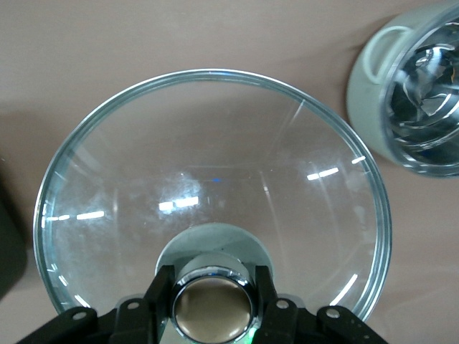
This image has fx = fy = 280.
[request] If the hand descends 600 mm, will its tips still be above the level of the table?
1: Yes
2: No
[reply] 2
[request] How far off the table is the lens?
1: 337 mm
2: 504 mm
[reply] 2
